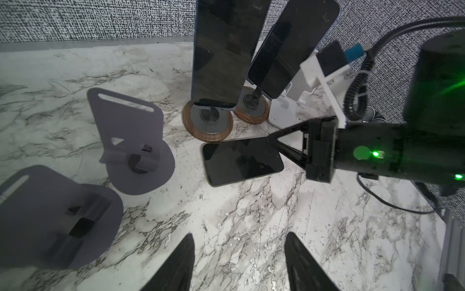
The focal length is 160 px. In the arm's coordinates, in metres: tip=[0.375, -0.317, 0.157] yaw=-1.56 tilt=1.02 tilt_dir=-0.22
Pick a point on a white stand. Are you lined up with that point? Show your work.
White stand: at (284, 111)
Where the gripper would land if lowered vertically: (197, 246)
Gap right in the image: about 0.168 m
Gap up in the image: about 0.259 m
Image right, in the arm's axes = (cos(yaw), sin(yaw)) = (cos(-1.56), sin(-1.56)) = (0.011, -1.000)
Image up, in the arm's axes = (-sin(yaw), cos(yaw)) = (1.000, 0.011)
Move = gap right * image right + gap up * image up = 0.168 * (0.011, -1.000) + 0.259 * (1.000, 0.011) = (0.261, -0.165) m
New position = tip + move = (0.375, -0.317) + (0.261, -0.165) = (0.636, -0.482) m
Length of the move = sqrt(0.261^2 + (-0.165)^2) = 0.309 m
Lined up (within 0.02 m)? 0.309 >= 0.02, so no
